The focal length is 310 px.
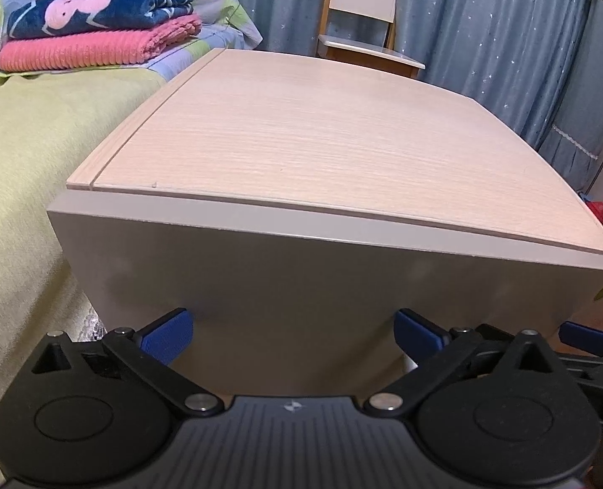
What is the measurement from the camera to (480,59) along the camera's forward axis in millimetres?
1280

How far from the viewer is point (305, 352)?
165mm

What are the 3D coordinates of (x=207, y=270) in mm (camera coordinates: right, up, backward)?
(-38, -11, -125)

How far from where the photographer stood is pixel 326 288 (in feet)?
0.431

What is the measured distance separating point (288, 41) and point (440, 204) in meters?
1.500

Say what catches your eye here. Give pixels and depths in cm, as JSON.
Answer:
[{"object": "pale wooden cabinet", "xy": [294, 139], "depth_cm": 16.9}]

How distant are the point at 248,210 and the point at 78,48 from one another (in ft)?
2.379

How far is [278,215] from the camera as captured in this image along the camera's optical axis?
0.398 feet

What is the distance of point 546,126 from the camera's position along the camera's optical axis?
56.50 inches

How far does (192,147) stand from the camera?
0.486 feet

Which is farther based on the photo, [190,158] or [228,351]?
[228,351]

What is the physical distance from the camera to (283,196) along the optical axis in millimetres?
127

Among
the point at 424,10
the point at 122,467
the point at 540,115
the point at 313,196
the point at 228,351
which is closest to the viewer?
the point at 122,467

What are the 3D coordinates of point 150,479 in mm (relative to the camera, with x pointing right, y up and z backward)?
(-25, -40, -38)

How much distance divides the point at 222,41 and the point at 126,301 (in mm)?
1120

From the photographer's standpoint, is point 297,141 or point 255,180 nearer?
point 255,180

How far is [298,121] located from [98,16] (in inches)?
26.14

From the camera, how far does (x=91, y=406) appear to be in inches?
2.03
